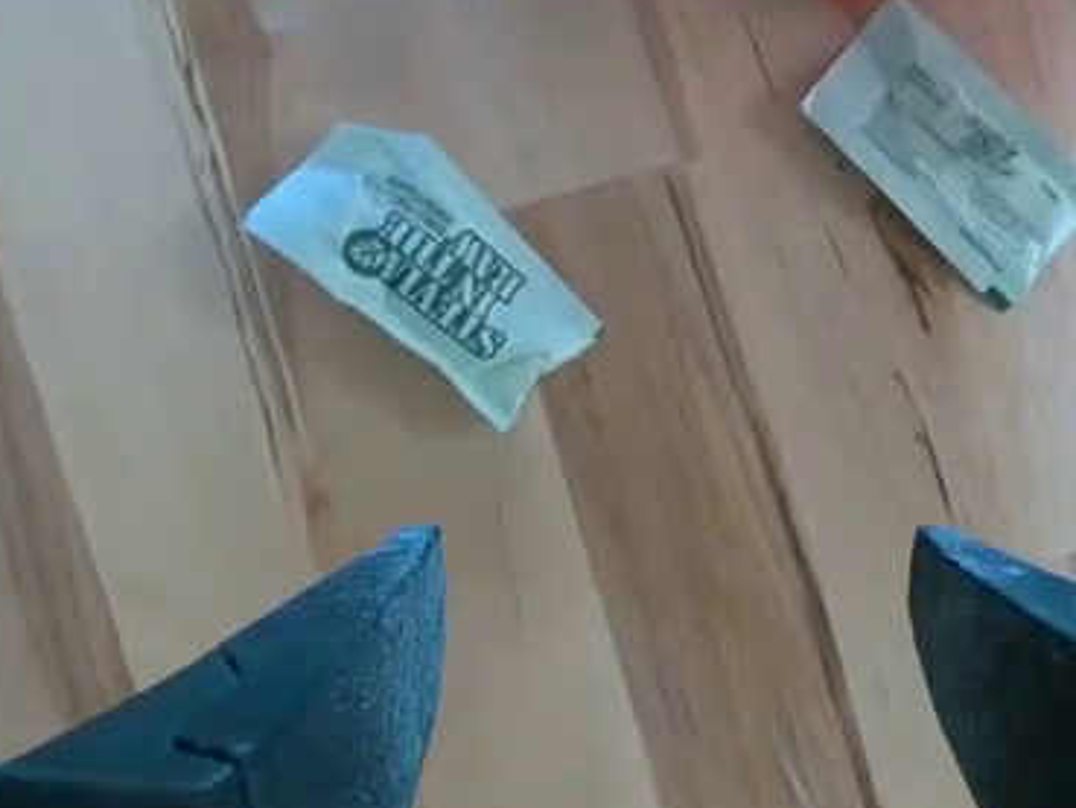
Q1. camera to the Stevia packet distance pls
Options: 0.172 m | 0.335 m | 0.088 m | 0.652 m
A1. 0.172 m

Q2. How much jaw opening does the Stevia packet require?
Options: 0.017 m | 0.031 m
A2. 0.031 m

Q3. Tell me the actual length of the Stevia packet.
Options: 0.123 m | 0.059 m
A3. 0.059 m

